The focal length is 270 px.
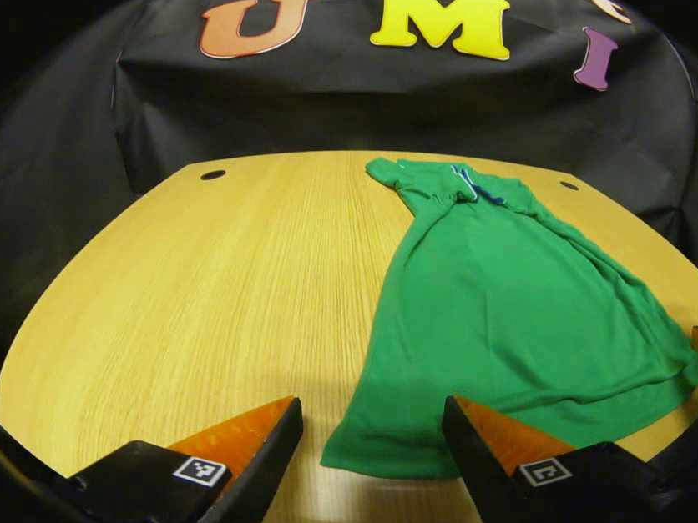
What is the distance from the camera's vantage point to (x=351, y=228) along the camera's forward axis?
12.40 inches

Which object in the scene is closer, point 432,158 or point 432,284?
point 432,284

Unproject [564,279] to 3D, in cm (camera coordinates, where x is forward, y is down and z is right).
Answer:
(22.7, 2.0, 23.9)

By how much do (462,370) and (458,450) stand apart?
0.268 feet

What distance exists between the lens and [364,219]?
1.088 ft

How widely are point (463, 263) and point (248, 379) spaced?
233 millimetres

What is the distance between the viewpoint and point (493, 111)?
498 mm

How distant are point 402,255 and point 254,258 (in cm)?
15.7

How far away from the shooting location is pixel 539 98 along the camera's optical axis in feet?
1.43

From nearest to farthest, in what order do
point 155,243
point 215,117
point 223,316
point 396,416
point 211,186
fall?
point 396,416 → point 223,316 → point 155,243 → point 211,186 → point 215,117

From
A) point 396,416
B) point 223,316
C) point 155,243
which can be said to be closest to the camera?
point 396,416

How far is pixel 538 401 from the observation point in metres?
0.13

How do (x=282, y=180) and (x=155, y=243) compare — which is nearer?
(x=155, y=243)

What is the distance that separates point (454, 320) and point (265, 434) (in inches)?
6.80

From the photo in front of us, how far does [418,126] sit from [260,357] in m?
0.63

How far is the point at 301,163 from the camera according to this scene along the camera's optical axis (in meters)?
0.51

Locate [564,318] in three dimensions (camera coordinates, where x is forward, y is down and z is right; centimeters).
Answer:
(18.8, 6.0, 20.4)

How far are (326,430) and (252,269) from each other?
187 mm

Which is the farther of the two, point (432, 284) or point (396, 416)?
point (432, 284)

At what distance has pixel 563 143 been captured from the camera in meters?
0.51

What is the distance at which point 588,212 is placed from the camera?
0.36 m

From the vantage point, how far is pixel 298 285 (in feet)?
0.80

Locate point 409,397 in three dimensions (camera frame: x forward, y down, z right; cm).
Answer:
(15.7, 10.5, 4.0)
